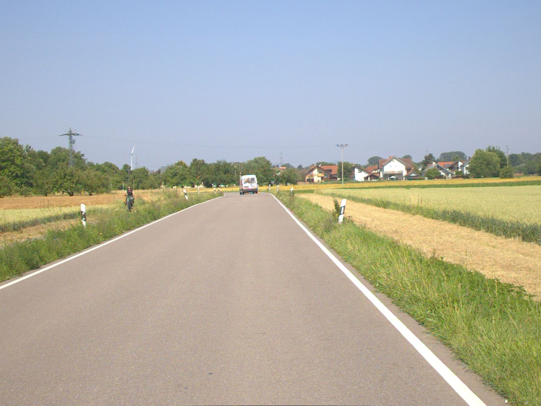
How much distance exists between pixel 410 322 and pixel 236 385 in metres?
4.35

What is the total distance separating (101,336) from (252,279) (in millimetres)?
6544

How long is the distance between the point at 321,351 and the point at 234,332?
1.51 meters

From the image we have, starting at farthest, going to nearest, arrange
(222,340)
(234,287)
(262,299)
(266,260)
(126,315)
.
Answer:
(266,260)
(234,287)
(262,299)
(126,315)
(222,340)

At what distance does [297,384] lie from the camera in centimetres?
869

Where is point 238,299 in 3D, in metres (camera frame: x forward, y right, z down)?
(14.96, -0.42, 1.23)

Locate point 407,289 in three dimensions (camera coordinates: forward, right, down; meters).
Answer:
(14.40, 1.70, 1.06)

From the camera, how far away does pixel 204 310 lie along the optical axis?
13.7m

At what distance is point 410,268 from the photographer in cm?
1580

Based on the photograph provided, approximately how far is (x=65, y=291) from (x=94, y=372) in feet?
25.3

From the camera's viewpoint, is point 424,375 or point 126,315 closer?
point 424,375

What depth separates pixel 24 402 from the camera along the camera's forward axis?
26.6ft

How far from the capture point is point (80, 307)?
14.5m

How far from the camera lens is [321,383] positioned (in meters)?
8.88

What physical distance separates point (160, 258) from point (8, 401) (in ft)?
48.9

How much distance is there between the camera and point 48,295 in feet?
53.5

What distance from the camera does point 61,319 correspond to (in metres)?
13.4

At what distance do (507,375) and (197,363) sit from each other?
8.67ft

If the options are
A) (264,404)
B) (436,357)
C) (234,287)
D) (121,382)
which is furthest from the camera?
(234,287)

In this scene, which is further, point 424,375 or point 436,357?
point 436,357

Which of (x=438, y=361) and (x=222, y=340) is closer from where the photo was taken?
(x=438, y=361)

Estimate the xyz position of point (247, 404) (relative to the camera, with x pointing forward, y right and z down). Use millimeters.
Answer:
(7997, -159, 1379)

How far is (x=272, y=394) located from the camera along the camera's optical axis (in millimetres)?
8373
